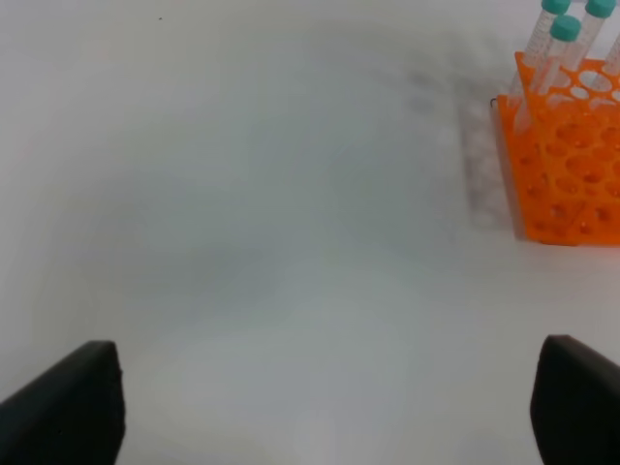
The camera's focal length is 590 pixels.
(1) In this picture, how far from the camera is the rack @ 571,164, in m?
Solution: Roughly 0.437 m.
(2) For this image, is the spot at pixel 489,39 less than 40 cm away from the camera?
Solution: No.
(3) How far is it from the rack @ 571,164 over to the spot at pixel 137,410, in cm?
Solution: Roughly 34.5 cm.
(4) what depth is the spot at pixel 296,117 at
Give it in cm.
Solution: Roughly 52.1 cm.
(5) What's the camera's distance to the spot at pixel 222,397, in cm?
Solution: Roughly 36.6 cm.
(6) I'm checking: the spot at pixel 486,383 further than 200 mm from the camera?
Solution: Yes.
